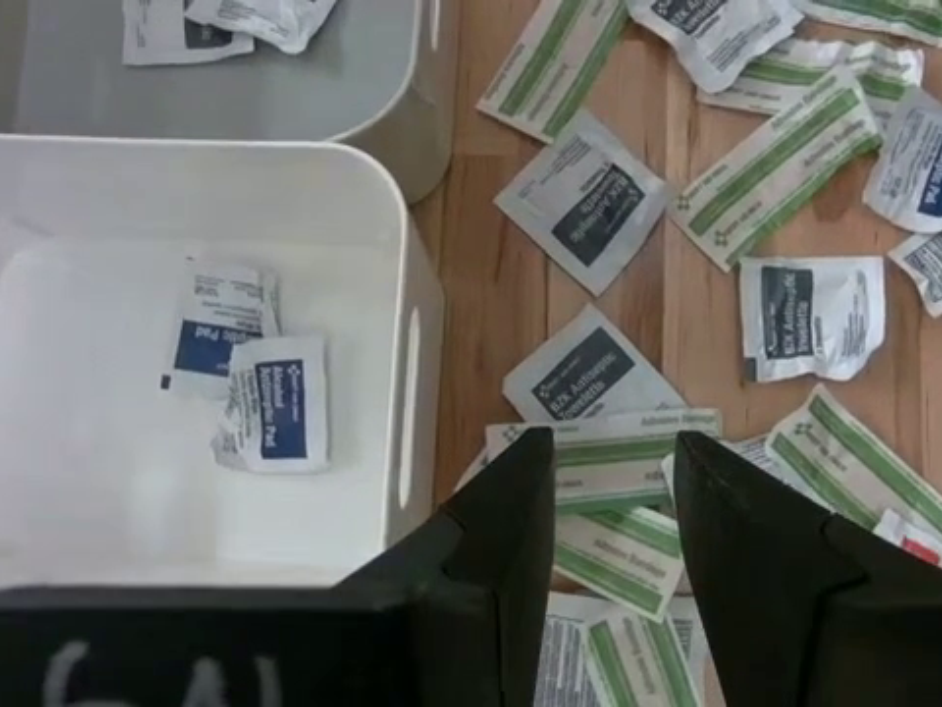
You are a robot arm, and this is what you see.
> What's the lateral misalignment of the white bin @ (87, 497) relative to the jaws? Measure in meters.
0.192 left
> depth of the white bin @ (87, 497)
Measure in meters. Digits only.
0.239
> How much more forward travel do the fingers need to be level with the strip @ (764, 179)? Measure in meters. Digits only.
0.159
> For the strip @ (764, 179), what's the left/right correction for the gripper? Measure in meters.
0.066 right
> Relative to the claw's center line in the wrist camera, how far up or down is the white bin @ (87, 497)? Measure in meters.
0.076 down
